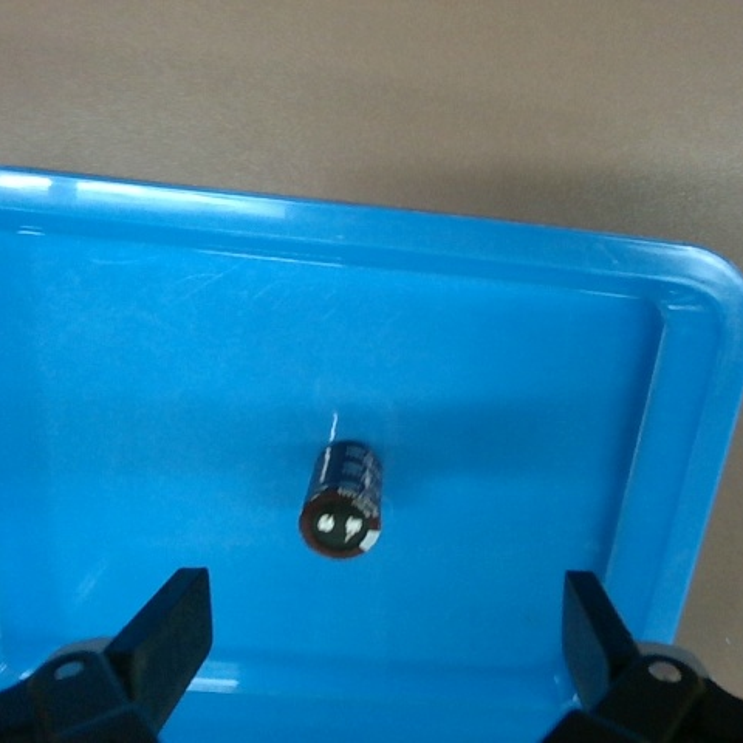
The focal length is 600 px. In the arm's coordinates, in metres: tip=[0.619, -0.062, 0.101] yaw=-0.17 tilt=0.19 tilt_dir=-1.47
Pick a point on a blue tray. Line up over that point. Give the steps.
Blue tray: pixel (511, 389)
Going straight down, the gripper lands at: (388, 455)
Offset right in the picture ≈ 0.054 m
Offset up in the picture ≈ 0.029 m
Picture right, in the arm's axes = (cos(yaw), sin(yaw)) = (cos(-0.17), sin(-0.17)) = (0.986, -0.169)
Picture up, in the arm's axes = (-sin(yaw), cos(yaw)) = (0.169, 0.986)
Move = offset right × picture right + offset up × picture up = 0.054 × (0.986, -0.169) + 0.029 × (0.169, 0.986) = (0.058, 0.019) m
Target = tip + move = (0.619, -0.062) + (0.058, 0.019) = (0.677, -0.043) m
Length of the move = √(0.058² + 0.019²) = 0.061 m
Lined up to begin with (within 0.02 m)? 0.061 ≥ 0.02, so no
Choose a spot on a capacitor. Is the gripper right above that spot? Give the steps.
Capacitor: pixel (342, 500)
Going straight down, the gripper lands at: (388, 455)
Offset right in the picture ≈ -0.017 m
Offset up in the picture ≈ 0.002 m
Picture right, in the arm's axes = (cos(yaw), sin(yaw)) = (cos(-0.17), sin(-0.17)) = (0.986, -0.169)
Picture up, in the arm's axes = (-sin(yaw), cos(yaw)) = (0.169, 0.986)
Move = offset right × picture right + offset up × picture up = -0.017 × (0.986, -0.169) + 0.002 × (0.169, 0.986) = (-0.016, 0.005) m
Target = tip + move = (0.619, -0.062) + (-0.016, 0.005) = (0.603, -0.057) m
Length of the move = √((-0.016)² + 0.005²) = 0.017 m
Lined up (within 0.02 m)? 0.017 < 0.02, so yes
